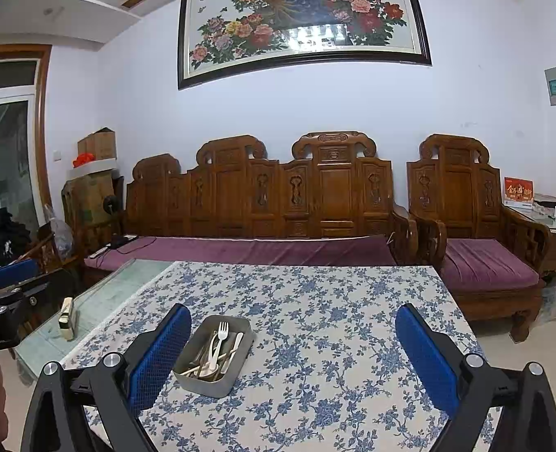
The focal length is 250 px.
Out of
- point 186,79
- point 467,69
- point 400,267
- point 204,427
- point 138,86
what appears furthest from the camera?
point 138,86

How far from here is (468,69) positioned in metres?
1.082

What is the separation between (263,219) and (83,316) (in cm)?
119.9

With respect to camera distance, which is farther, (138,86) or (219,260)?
(138,86)

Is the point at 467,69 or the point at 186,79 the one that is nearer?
the point at 467,69

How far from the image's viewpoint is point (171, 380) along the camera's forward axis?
1.449 ft

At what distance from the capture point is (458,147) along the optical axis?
4.079ft

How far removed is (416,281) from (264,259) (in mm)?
781

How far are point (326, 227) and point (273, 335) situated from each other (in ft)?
3.353

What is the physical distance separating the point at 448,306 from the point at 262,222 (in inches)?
48.61

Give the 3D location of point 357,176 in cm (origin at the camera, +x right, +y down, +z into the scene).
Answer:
(47.7, -30.2, 146.4)

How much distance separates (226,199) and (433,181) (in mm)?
1355

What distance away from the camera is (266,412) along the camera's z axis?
0.367 m

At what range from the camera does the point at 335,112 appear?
144.6 cm

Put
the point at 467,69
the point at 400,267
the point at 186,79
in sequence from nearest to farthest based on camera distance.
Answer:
the point at 400,267 → the point at 467,69 → the point at 186,79

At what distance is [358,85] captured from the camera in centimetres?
135.6

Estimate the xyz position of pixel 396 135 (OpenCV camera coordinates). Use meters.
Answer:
(0.726, -0.573, 1.377)

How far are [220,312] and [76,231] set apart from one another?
1656 millimetres

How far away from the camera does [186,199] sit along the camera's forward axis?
70.61 inches

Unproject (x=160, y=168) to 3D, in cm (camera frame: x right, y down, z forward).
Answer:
(-94.7, -47.0, 184.8)

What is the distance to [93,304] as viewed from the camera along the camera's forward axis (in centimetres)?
74.0

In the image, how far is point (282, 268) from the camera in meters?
0.935

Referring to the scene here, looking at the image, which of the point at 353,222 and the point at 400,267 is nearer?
the point at 400,267
